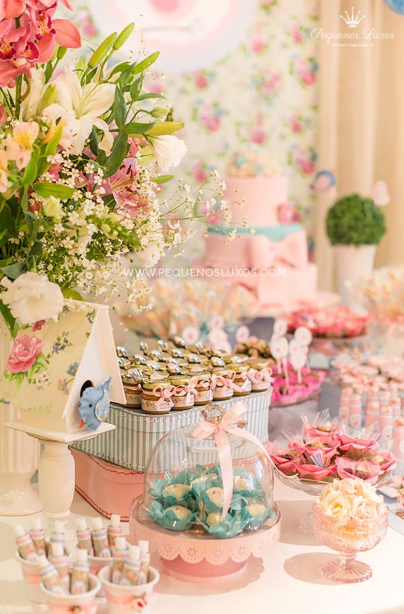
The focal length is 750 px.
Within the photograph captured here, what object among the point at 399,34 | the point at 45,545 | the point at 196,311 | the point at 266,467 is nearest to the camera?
the point at 45,545

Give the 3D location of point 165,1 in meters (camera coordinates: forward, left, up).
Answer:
(4.30, 0.21, 1.75)

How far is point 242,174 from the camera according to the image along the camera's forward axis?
10.9 feet

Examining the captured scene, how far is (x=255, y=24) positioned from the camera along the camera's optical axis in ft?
14.8

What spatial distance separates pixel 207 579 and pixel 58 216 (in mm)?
593

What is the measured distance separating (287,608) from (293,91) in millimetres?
4005

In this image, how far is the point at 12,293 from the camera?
3.73ft

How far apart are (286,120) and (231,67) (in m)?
0.48

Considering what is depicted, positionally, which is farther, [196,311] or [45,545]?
[196,311]

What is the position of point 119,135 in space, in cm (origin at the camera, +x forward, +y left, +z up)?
(122, 13, 28)

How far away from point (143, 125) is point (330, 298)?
7.62 ft

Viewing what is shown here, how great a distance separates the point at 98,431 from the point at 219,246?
210cm

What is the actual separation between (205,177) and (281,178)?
129cm

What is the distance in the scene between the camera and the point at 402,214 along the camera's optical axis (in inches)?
169

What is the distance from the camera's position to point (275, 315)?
3047 millimetres

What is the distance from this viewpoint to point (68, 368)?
1.19 meters

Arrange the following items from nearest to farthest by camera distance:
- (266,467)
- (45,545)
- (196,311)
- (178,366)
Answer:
1. (45,545)
2. (266,467)
3. (178,366)
4. (196,311)

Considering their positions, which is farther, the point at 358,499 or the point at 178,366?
the point at 178,366

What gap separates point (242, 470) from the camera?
122 cm

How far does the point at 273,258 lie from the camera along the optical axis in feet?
10.5

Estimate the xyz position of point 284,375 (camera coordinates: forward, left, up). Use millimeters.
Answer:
(2180, -239, -197)

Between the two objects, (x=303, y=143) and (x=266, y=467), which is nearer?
(x=266, y=467)

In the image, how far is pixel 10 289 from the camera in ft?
3.74
